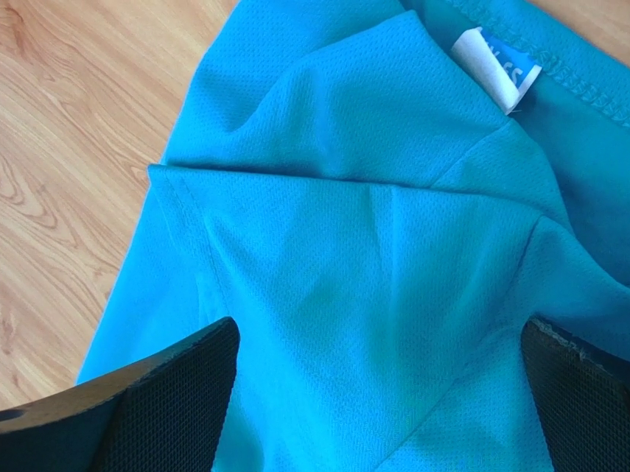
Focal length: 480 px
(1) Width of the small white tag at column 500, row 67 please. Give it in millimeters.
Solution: About 13 millimeters, judging by the image.
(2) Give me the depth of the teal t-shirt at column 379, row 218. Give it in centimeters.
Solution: About 15.0 centimeters.
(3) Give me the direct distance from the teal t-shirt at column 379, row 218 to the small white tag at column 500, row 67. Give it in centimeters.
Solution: Roughly 5.6 centimeters.
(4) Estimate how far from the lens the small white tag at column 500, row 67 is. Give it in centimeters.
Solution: I'd estimate 13.5 centimeters.
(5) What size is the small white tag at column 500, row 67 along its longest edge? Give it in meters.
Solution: It's about 0.025 meters long.
